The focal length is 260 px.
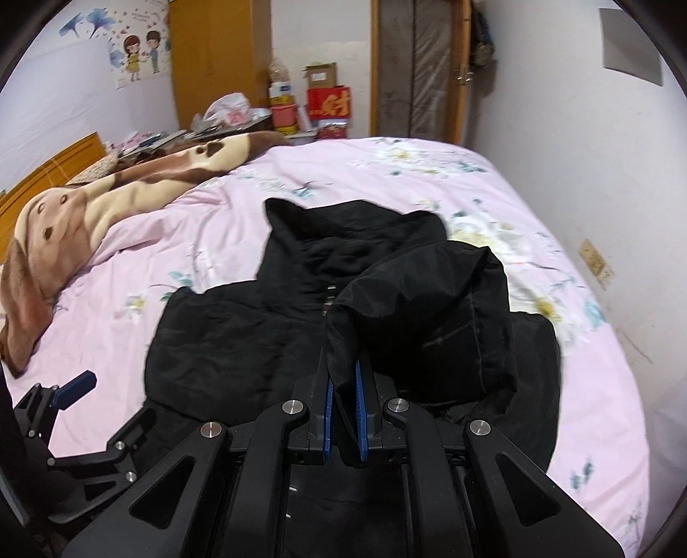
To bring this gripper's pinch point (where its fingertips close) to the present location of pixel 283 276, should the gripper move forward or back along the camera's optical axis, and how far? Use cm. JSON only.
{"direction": "forward", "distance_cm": 26.0}

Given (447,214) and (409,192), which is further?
(409,192)

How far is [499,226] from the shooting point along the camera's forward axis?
46.3 centimetres

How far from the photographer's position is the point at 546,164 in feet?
3.51

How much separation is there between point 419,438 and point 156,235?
73.2 centimetres

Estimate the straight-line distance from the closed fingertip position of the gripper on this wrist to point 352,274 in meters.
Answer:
0.27

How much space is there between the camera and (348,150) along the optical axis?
903mm

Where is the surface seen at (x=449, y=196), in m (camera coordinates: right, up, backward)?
(0.268, 0.229, -0.592)

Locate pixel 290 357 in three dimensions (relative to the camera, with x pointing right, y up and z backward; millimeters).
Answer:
(-58, -77, -287)

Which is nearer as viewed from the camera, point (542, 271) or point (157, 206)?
point (542, 271)

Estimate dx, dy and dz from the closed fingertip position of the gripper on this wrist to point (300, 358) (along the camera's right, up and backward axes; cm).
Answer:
(-4.7, -4.1, -15.8)

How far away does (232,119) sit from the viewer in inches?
57.38

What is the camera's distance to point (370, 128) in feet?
7.54

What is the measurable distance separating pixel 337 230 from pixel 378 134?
8.466ft

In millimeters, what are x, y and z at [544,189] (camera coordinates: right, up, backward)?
(1200, 586, -1143)

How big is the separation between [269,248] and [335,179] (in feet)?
1.20

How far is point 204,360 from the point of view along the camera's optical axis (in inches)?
11.15

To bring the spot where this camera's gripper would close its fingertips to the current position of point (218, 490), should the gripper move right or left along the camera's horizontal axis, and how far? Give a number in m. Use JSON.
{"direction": "left", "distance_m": 0.033}

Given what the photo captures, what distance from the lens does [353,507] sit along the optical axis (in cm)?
18.6

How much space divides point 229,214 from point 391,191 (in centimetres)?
41.5

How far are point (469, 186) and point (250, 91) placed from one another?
200.1cm

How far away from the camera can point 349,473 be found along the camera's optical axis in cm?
21.4

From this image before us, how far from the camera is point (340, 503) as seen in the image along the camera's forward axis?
19.1 centimetres

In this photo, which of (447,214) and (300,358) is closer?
(300,358)

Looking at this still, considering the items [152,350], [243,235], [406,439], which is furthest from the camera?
[243,235]

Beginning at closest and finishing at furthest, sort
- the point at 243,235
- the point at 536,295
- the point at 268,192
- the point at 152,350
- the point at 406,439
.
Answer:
1. the point at 406,439
2. the point at 152,350
3. the point at 536,295
4. the point at 243,235
5. the point at 268,192

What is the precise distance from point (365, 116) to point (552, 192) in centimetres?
188.5
